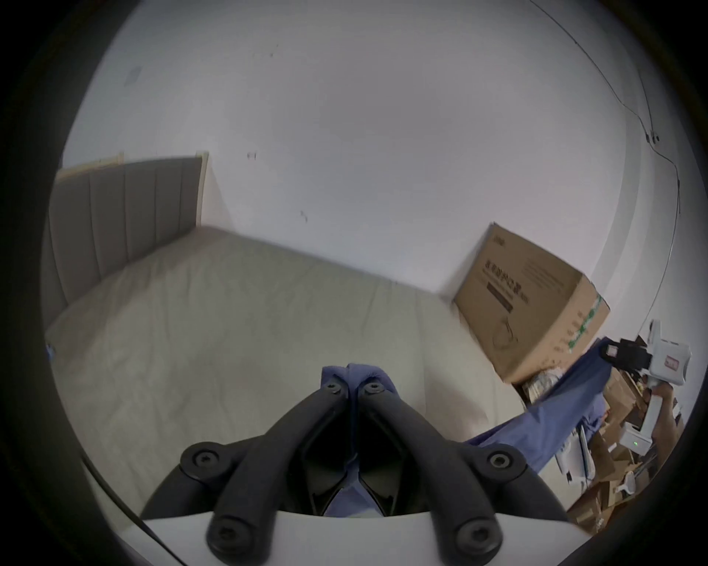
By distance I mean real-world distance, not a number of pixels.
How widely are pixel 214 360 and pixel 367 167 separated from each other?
2.933 feet

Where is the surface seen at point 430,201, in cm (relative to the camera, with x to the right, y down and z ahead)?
(35.5, -38.7, 89.1)

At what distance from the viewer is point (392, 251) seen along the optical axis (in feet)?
3.321

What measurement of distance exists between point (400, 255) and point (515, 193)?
748mm

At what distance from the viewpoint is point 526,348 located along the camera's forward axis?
0.565m

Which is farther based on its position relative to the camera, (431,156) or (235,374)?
(431,156)

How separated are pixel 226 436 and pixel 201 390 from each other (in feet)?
0.351

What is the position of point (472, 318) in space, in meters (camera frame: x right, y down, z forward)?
(0.585, 0.175, 0.921)

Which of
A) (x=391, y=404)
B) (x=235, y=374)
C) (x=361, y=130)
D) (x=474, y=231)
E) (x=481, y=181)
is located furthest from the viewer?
(x=474, y=231)

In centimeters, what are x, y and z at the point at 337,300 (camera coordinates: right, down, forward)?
(-6.0, 6.0, 73.8)

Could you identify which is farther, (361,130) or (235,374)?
(361,130)

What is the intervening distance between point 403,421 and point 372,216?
0.942 metres

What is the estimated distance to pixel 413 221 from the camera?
0.940m

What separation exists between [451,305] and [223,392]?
1072mm

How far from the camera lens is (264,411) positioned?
1.075 ft

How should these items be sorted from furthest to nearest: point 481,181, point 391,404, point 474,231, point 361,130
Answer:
point 474,231, point 481,181, point 361,130, point 391,404

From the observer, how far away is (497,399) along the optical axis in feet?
1.706

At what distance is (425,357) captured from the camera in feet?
2.017

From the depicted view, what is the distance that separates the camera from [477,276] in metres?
0.973

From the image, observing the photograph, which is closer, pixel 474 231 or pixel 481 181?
pixel 481 181

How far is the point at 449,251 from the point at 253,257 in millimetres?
940

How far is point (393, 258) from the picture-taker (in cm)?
103.2

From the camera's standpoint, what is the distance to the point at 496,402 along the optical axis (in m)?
0.508
